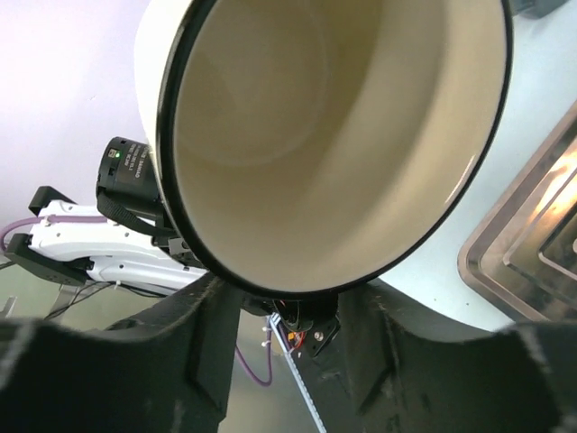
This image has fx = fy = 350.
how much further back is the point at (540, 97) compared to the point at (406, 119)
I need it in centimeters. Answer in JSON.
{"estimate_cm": 29.8}
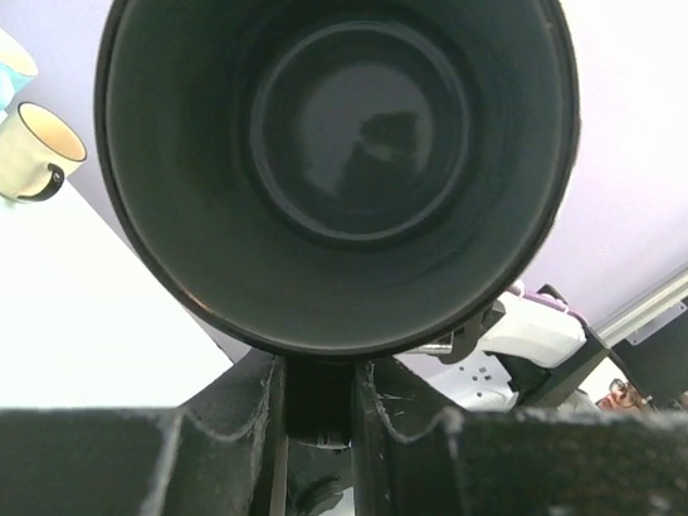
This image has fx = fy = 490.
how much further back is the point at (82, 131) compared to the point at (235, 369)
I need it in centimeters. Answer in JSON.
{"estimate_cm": 65.3}
